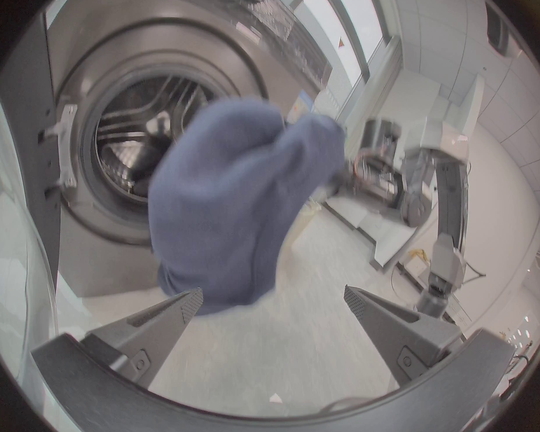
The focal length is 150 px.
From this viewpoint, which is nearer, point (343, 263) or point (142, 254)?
point (142, 254)

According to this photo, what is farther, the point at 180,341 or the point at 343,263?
the point at 343,263

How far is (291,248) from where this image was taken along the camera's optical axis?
41.53 inches

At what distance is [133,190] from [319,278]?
1029mm

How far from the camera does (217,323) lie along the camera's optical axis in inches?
17.67

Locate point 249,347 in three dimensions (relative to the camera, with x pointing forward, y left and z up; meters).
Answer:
(0.425, 0.072, -0.457)

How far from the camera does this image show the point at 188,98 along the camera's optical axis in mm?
376

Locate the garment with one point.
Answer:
(235,194)

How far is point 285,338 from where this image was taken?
0.506 metres

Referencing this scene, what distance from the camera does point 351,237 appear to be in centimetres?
196.3

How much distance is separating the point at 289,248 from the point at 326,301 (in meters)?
0.425

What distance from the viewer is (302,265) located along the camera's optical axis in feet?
3.115

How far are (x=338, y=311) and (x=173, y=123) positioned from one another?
1.155 metres

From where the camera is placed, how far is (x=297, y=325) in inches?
22.72

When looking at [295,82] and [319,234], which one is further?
[319,234]

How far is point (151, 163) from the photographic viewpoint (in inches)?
16.88

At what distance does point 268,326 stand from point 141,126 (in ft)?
2.741

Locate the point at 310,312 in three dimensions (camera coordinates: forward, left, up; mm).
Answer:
(665, -198, -479)
